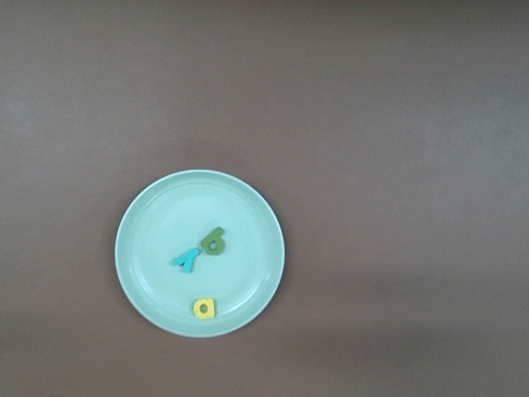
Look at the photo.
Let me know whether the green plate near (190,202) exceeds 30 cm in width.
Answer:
No
